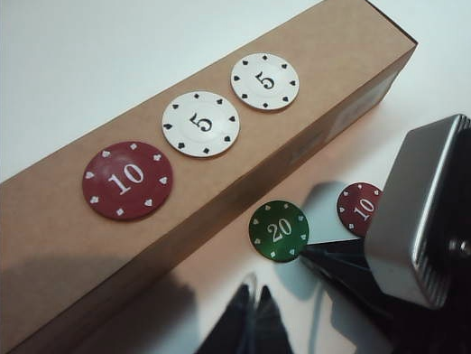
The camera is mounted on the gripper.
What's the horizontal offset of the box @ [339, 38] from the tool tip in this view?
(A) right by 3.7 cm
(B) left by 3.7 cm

(A) right by 3.7 cm

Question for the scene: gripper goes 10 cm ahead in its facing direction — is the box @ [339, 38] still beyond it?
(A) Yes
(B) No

(A) Yes

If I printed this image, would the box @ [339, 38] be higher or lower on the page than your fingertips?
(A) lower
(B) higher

(B) higher

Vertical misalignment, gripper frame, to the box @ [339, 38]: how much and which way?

up by 0.9 cm

